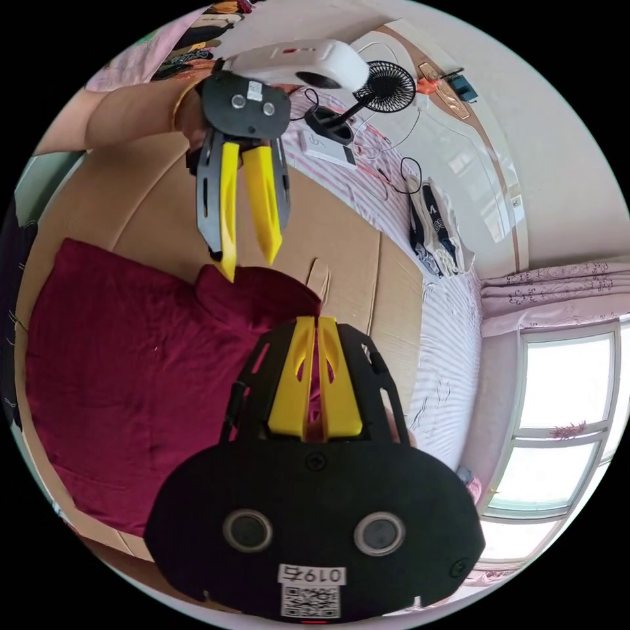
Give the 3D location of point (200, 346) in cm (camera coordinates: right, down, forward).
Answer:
(-19.1, 4.4, 26.8)

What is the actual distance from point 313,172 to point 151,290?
0.514 m

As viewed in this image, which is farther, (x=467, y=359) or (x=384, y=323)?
(x=467, y=359)

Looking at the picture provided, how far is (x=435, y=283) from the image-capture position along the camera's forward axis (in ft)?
2.855

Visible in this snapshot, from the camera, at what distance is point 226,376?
28.8 cm

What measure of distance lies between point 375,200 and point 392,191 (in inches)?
7.60

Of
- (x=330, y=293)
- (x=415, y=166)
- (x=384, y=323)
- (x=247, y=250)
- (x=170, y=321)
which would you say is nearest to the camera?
(x=170, y=321)

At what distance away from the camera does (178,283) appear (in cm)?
24.8

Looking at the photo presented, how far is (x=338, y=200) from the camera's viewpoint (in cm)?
48.0

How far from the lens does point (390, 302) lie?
0.566 m

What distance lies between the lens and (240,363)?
302 mm

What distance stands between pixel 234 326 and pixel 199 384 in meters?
0.117

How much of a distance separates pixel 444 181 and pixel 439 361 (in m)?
1.148

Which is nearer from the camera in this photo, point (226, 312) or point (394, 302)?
point (226, 312)

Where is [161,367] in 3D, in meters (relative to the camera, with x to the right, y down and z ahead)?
(-0.248, 0.077, 0.228)

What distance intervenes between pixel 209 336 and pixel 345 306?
31.6 centimetres

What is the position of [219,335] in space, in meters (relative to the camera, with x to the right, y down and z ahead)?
(-0.162, 0.026, 0.284)

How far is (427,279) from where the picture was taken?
81.6 cm

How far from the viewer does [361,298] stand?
493 millimetres

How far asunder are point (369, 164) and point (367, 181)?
136mm

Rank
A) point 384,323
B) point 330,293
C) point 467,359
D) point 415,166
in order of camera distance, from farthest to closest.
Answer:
point 467,359
point 415,166
point 384,323
point 330,293

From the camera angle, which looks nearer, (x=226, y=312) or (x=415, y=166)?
(x=226, y=312)

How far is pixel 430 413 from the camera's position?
791 millimetres
